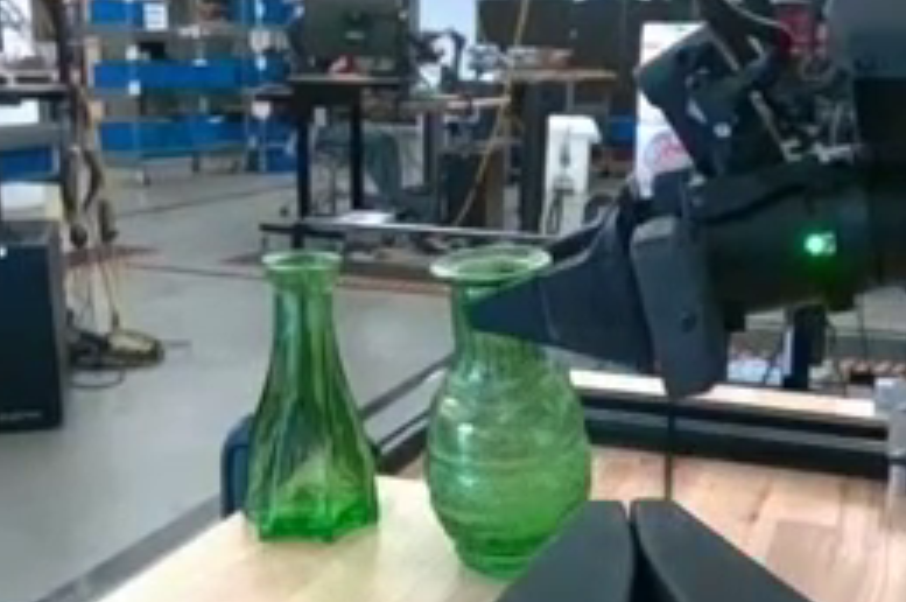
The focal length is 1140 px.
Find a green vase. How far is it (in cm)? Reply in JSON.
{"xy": [508, 439], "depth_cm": 47.2}
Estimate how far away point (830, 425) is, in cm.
81.0
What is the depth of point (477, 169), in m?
5.198
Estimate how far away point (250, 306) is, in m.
5.117
